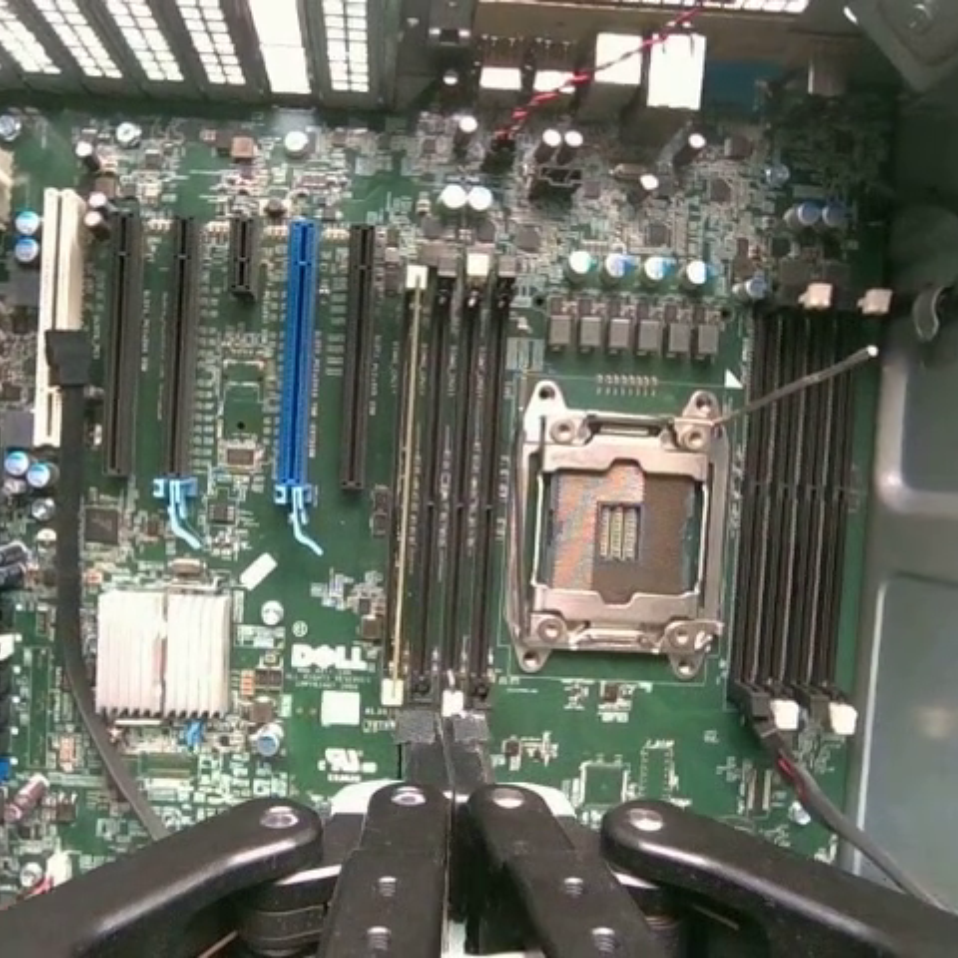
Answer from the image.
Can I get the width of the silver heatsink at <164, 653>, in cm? 4.6cm
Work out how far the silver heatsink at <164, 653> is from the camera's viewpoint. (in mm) 273mm
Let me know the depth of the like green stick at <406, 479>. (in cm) 27.6cm
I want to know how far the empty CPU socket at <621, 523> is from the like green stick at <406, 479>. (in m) 0.079m
